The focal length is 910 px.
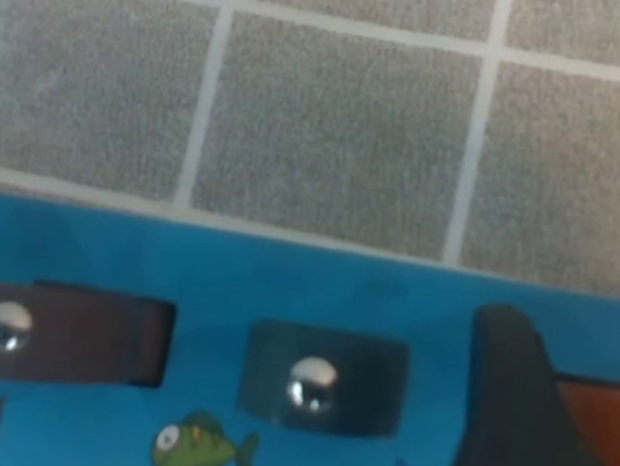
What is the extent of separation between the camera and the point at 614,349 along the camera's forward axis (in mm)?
146

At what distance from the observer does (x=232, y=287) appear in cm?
15.3

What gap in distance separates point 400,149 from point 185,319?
47mm

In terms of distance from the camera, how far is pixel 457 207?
0.518 ft

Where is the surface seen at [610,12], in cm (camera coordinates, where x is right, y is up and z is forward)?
(5.3, 3.9, 15.9)

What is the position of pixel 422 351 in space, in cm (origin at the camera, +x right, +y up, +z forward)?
(1.8, -1.9, 14.8)

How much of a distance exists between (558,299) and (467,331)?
0.01 meters

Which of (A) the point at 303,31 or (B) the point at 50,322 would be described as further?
(A) the point at 303,31

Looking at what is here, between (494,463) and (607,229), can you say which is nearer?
(494,463)

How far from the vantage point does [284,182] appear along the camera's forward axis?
0.16 meters

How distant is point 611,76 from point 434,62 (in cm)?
3.1

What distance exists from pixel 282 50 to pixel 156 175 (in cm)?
3.2

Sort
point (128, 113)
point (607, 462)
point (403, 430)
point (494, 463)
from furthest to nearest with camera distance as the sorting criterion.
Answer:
point (128, 113), point (403, 430), point (607, 462), point (494, 463)

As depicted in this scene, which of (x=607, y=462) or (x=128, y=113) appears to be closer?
(x=607, y=462)

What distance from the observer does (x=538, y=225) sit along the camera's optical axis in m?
0.16

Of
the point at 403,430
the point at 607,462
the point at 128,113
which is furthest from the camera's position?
the point at 128,113

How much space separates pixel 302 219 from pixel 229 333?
24mm

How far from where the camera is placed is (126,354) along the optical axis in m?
0.14

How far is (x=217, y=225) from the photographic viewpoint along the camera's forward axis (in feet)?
0.53

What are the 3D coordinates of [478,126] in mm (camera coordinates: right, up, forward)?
(29, 19, 159)

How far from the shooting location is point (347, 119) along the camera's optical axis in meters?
0.16

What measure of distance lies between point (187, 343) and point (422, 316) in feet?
0.13

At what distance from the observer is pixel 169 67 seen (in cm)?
16.7
